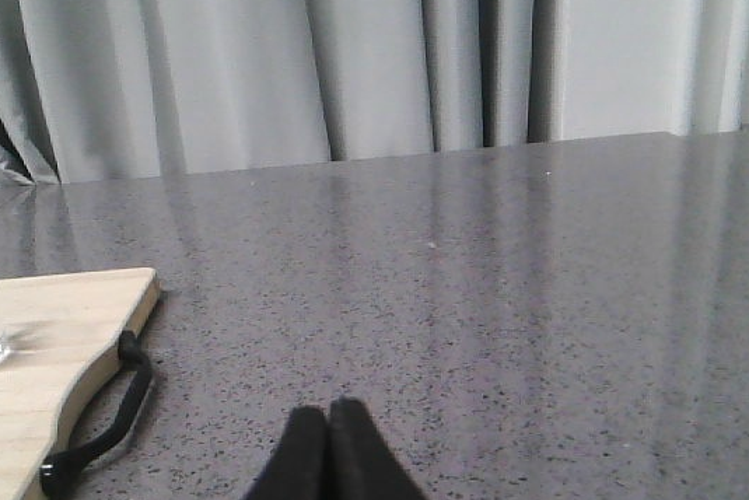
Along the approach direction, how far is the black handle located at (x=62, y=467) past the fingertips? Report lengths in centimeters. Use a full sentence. The black handle located at (x=62, y=467) lies ahead of the gripper tips, along the gripper axis, by 11.6 cm.
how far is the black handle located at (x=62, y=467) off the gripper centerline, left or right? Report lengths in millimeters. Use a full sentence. The lateral shift required before the jaws line up with the black handle located at (x=62, y=467) is 99 mm left.
